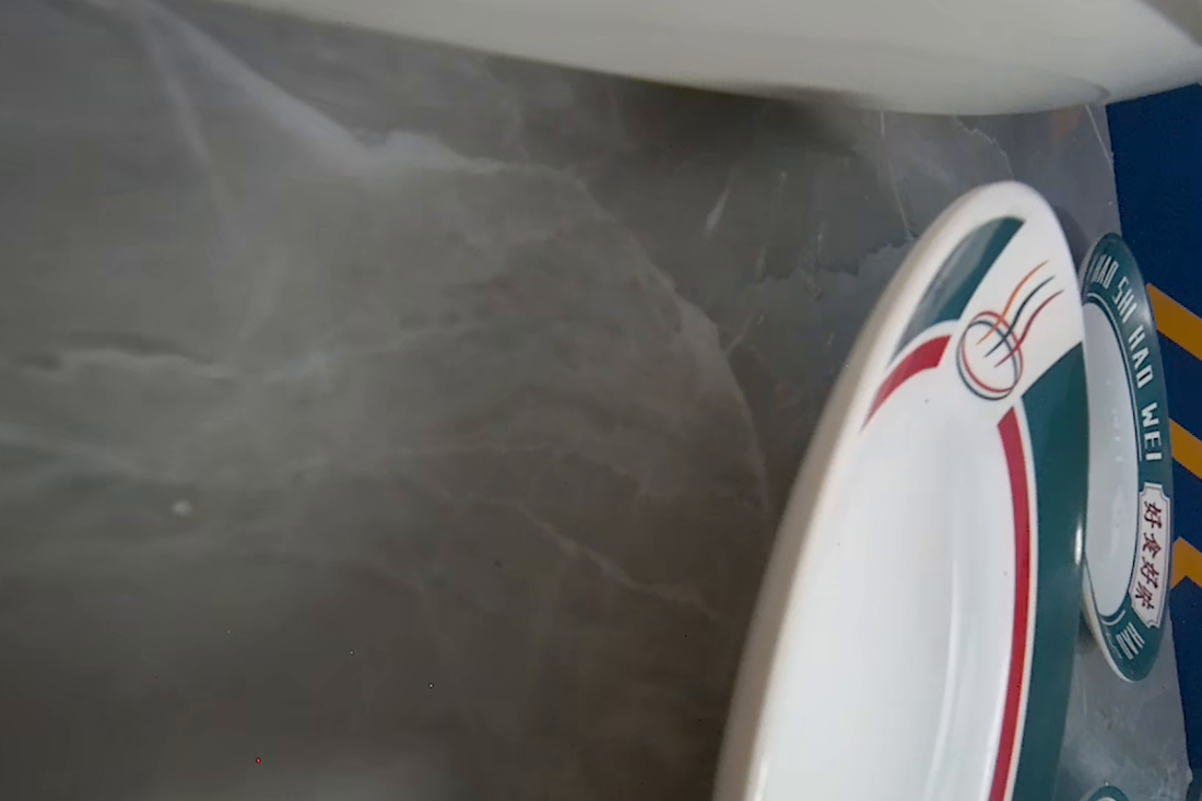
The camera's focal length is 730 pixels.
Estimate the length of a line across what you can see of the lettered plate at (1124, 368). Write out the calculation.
Physical size: about 18.3 cm
Opposite edges: (1125, 245), (1128, 679)
Apparent size = sqrt((1128 - 1125)^2 + (679 - 245)^2) = 434 px
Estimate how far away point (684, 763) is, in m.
0.132
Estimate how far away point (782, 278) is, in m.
0.164
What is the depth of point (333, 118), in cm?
9.1
